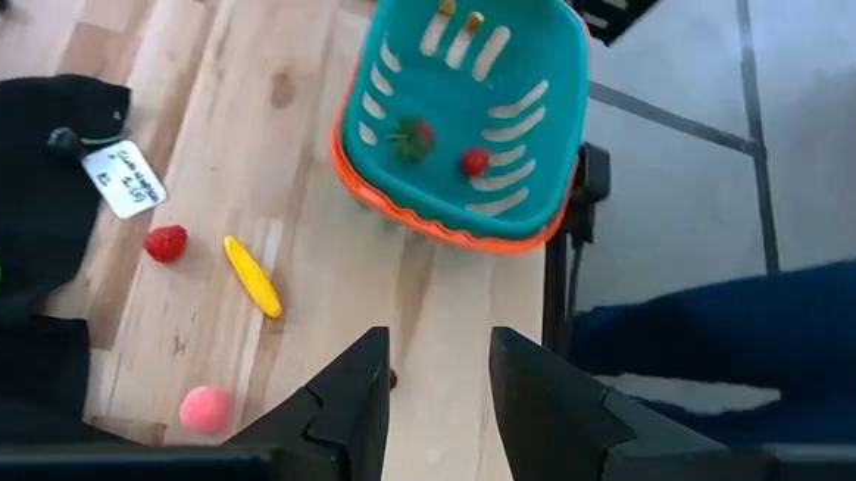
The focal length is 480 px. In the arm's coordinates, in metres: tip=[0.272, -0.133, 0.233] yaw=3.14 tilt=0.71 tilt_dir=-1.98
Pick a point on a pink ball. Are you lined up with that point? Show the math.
Pink ball: pixel (208, 409)
Going straight down, the gripper lands at: (307, 393)
Error right in the image: about -0.064 m
Error up in the image: about -0.011 m
Image right, in the arm's axes = (cos(yaw), sin(yaw)) = (cos(3.14), sin(3.14)) = (-1.000, 0.002)
Image up, in the arm's axes = (-sin(yaw), cos(yaw)) = (-0.002, -1.000)
Move = error right * image right + error up * image up = -0.064 * (-1.000, 0.002) + (-0.011) * (-0.002, -1.000) = (0.064, 0.011) m
New position = tip + move = (0.272, -0.133) + (0.064, 0.011) = (0.336, -0.122) m
Length of the move = sqrt(0.064^2 + 0.011^2) = 0.065 m
Lined up (within 0.02 m)? 0.065 >= 0.02, so no
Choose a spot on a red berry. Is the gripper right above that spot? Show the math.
Red berry: pixel (166, 241)
Going straight down, the gripper lands at: (307, 393)
Error right in the image: about -0.101 m
Error up in the image: about 0.096 m
Image right, in the arm's axes = (cos(yaw), sin(yaw)) = (cos(3.14), sin(3.14)) = (-1.000, 0.002)
Image up, in the arm's axes = (-sin(yaw), cos(yaw)) = (-0.002, -1.000)
Move = error right * image right + error up * image up = -0.101 * (-1.000, 0.002) + 0.096 * (-0.002, -1.000) = (0.101, -0.096) m
New position = tip + move = (0.272, -0.133) + (0.101, -0.096) = (0.373, -0.229) m
Length of the move = sqrt(0.101^2 + (-0.096)^2) = 0.139 m
Lined up (within 0.02 m)? 0.139 >= 0.02, so no
